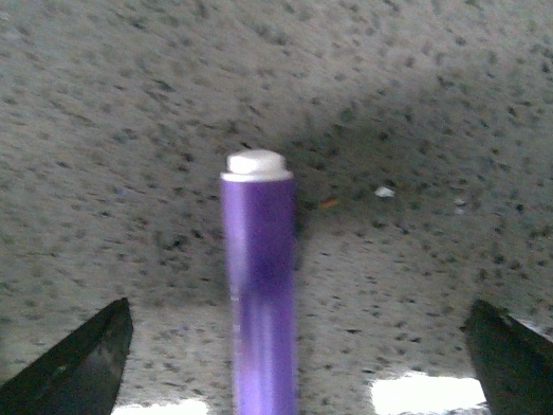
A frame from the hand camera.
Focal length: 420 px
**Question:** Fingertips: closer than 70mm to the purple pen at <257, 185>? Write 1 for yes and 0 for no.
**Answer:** 1

